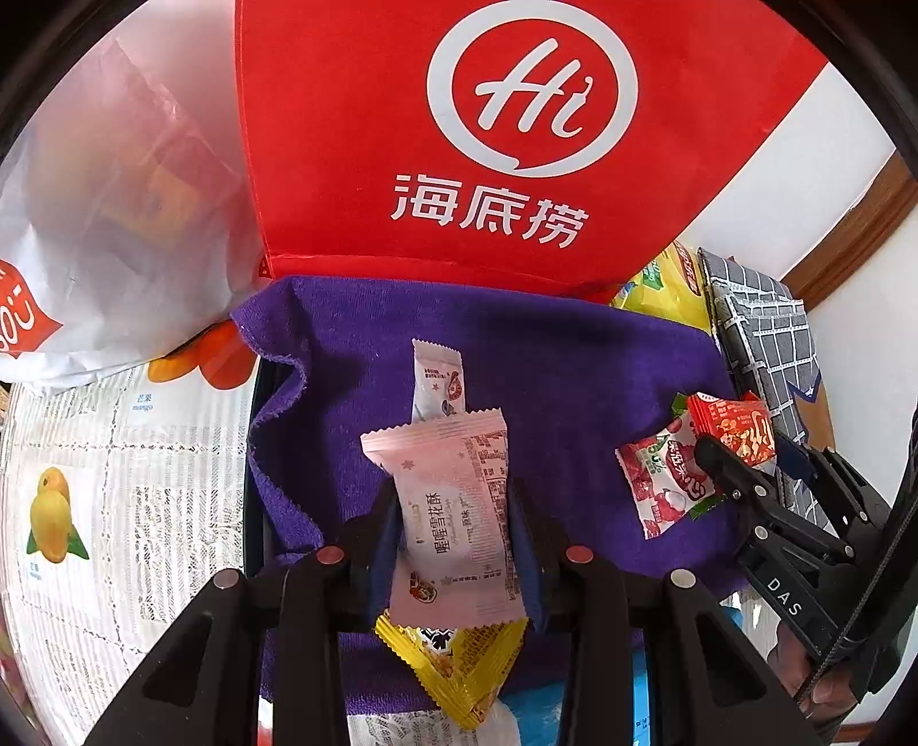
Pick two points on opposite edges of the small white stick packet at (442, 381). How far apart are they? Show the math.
True size ≈ 2.1 cm
Edge pixels: (415, 381), (463, 382)
Apparent size = √((463 - 415)² + (382 - 381)²) = 48 px
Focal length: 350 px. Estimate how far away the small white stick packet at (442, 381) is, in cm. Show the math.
Depth = focal length · true size / apparent size = 350 · 2.1 / 48 = 15.3 cm
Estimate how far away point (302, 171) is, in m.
0.12
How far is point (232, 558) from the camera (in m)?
0.14
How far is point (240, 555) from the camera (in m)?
0.14
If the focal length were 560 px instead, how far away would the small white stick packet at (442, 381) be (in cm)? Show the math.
Depth = focal length · true size / apparent size = 560 · 2.1 / 48 = 24.5 cm
